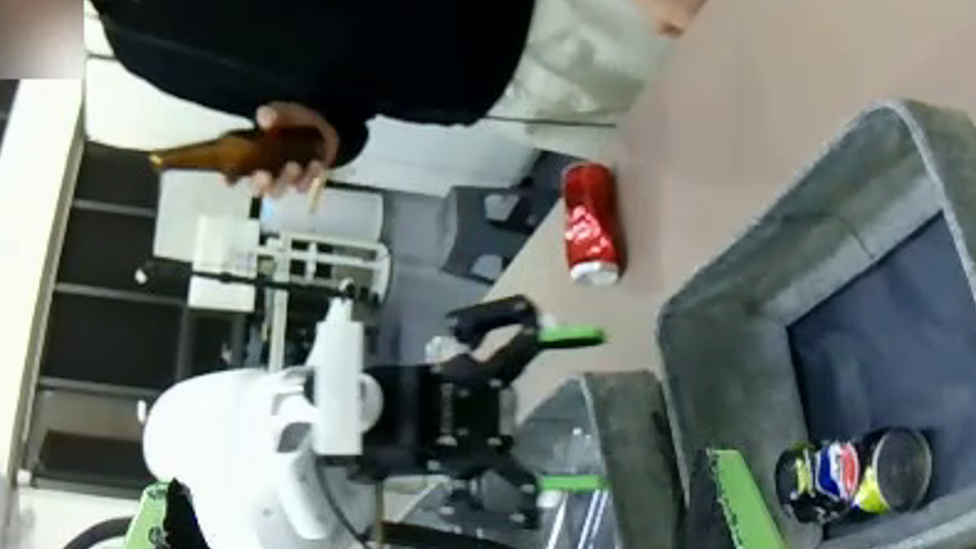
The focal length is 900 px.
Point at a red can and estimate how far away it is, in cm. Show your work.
Location: (589, 221)
Opposite edges: (590, 164), (597, 282)
Apparent size = sqrt((597 - 590)^2 + (282 - 164)^2) = 118 px
Physical size ≈ 12.7 cm
Distance from the camera = focal length * physical size / apparent size = 900 * 12.7 / 118 = 96.9 cm
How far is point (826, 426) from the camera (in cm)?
57.5
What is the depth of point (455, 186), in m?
3.075
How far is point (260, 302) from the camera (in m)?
5.499
